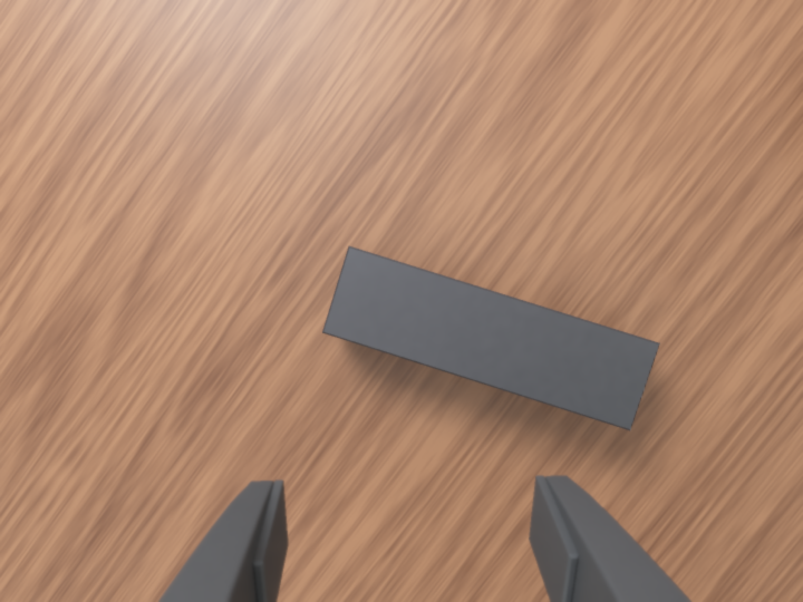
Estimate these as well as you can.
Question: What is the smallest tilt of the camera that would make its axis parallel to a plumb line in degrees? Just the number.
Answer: 3

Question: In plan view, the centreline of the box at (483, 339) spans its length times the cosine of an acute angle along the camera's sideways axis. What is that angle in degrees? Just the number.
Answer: 17

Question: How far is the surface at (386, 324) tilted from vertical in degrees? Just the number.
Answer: 90

